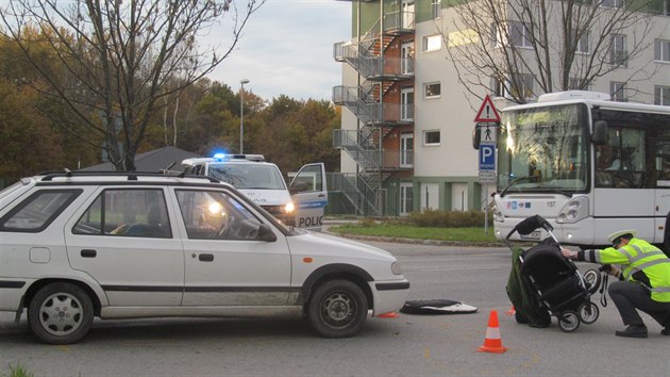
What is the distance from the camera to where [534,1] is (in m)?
22.4

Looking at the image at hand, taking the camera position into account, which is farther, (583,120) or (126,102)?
(583,120)

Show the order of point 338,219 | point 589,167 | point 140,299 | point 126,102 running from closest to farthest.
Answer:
1. point 140,299
2. point 126,102
3. point 589,167
4. point 338,219

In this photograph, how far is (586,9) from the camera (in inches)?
879

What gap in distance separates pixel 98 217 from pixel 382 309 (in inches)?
119

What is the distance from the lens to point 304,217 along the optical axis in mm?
16828

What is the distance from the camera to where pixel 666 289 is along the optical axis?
7688 millimetres

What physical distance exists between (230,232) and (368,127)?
41.8 metres

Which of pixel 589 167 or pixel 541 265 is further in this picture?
pixel 589 167

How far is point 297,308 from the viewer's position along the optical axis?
24.3 ft

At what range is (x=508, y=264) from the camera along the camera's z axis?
1511cm

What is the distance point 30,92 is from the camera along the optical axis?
52.4 meters

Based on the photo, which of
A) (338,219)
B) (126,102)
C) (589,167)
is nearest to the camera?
(126,102)

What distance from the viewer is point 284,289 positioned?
23.9 ft

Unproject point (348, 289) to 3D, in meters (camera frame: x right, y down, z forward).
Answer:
(0.14, 1.03, 7.43)

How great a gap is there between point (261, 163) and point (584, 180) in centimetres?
713

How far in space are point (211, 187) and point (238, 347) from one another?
1.64 meters

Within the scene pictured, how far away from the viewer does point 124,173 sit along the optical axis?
24.7 feet

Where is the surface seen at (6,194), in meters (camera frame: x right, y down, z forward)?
(-3.25, 0.06, 7.20)

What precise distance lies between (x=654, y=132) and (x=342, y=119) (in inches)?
1475

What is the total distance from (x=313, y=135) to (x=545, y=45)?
55.5 metres

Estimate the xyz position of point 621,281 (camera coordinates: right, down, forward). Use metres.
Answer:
(3.13, 1.01, 7.92)

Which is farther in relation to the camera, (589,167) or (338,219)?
(338,219)
